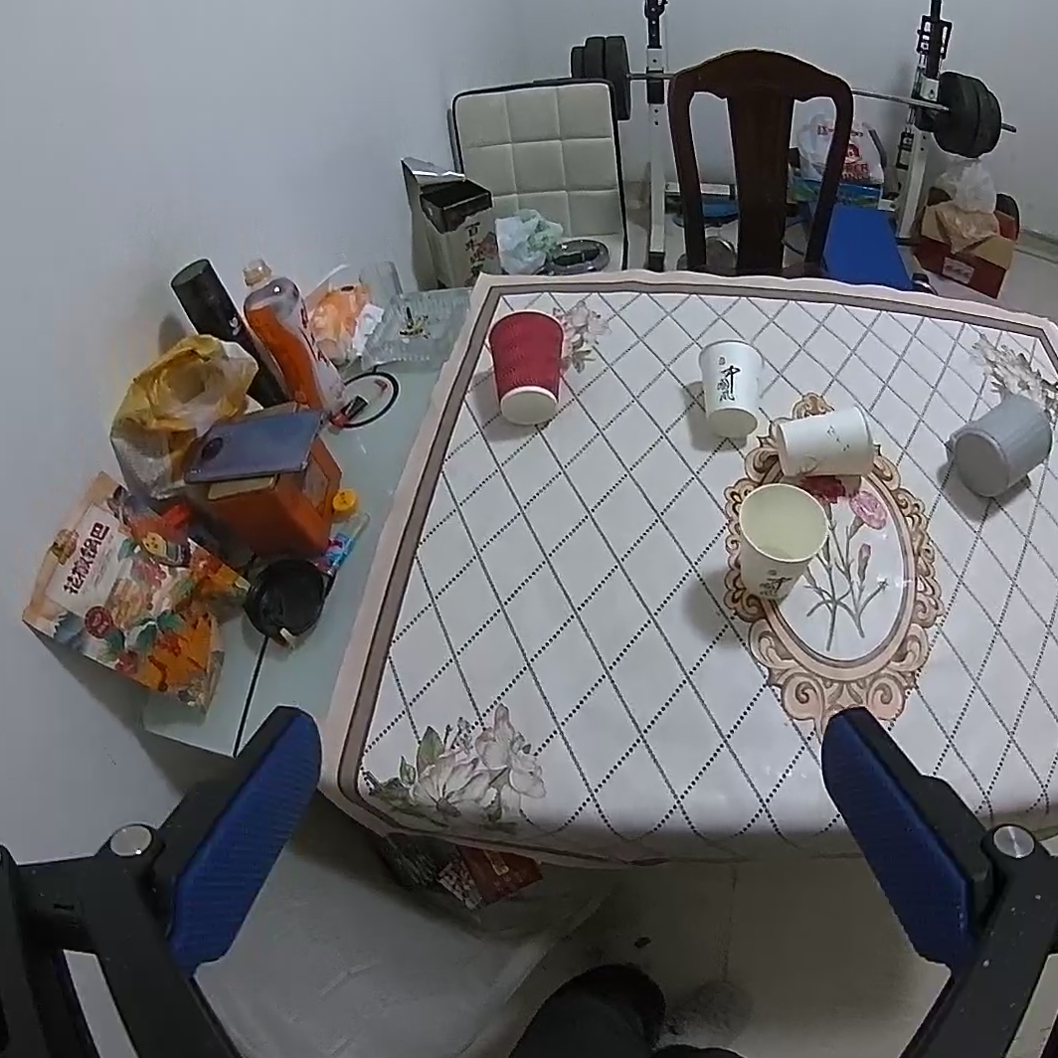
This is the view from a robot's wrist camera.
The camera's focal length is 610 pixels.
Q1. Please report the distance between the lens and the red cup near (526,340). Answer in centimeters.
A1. That's 65 cm.

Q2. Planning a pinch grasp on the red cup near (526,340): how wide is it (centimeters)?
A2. It measures about 7 cm.

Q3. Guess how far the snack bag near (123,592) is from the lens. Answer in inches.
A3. 18 in or so.

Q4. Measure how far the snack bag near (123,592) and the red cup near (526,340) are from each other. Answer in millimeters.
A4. About 494 mm.

